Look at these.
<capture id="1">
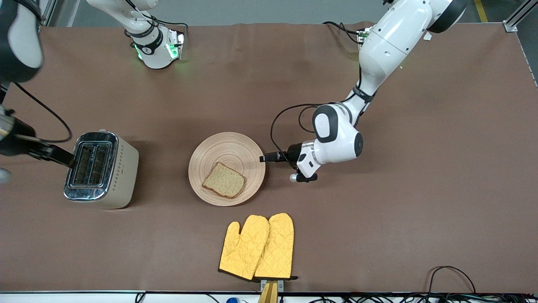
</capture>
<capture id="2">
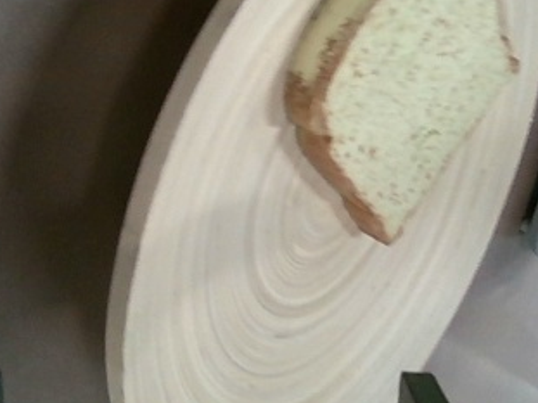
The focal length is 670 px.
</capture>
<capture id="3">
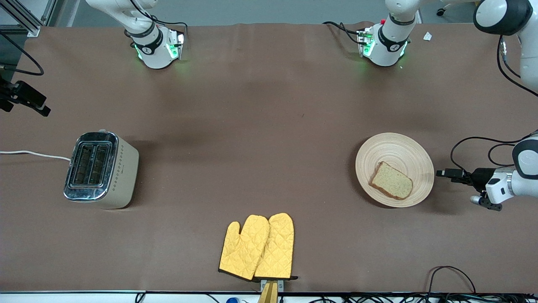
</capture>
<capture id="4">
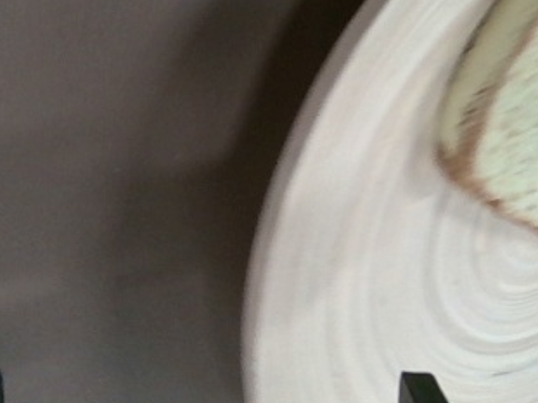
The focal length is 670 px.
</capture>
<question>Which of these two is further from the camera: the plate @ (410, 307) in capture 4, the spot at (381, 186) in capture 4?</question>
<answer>The plate @ (410, 307) in capture 4 is farther.</answer>
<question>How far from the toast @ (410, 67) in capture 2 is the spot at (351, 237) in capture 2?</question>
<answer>I'd say 9.8 centimetres.</answer>
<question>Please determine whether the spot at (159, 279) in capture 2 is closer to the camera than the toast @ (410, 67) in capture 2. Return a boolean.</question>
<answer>true</answer>
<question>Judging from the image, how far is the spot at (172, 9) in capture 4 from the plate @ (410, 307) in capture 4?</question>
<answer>I get 14.0 centimetres.</answer>
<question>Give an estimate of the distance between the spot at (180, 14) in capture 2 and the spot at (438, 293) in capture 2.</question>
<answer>About 24.9 centimetres.</answer>
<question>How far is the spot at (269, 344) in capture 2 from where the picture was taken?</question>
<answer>Roughly 29.8 centimetres from the viewpoint.</answer>
